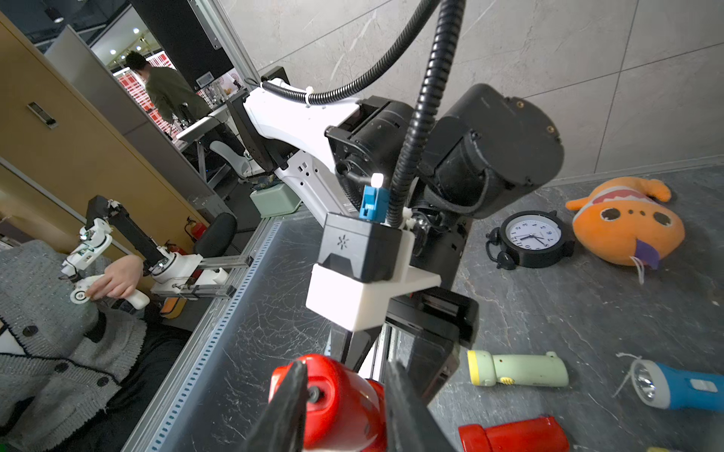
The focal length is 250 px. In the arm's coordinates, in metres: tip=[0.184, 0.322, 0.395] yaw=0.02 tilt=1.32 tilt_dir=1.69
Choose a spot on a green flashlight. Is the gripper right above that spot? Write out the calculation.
Green flashlight: pixel (517, 369)
Going straight down, the gripper lands: below the image
Offset right in the image ≈ 0.123 m
Offset up in the image ≈ 0.106 m
Image right, in the arm's axes = (cos(yaw), sin(yaw)) = (cos(0.02), sin(0.02)) = (1.000, 0.020)
Image up, in the arm's axes = (-sin(yaw), cos(yaw)) = (-0.020, 1.000)
Move = offset right · image right + offset up · image up = 0.123 · (1.000, 0.020) + 0.106 · (-0.020, 1.000) = (0.121, 0.108) m
Goal = tip + move = (0.184, 0.322) + (0.121, 0.108) = (0.305, 0.430) m
Length of the move = √(0.121² + 0.108²) = 0.162 m
Lined up (within 0.02 m)? 0.162 ≥ 0.02, so no
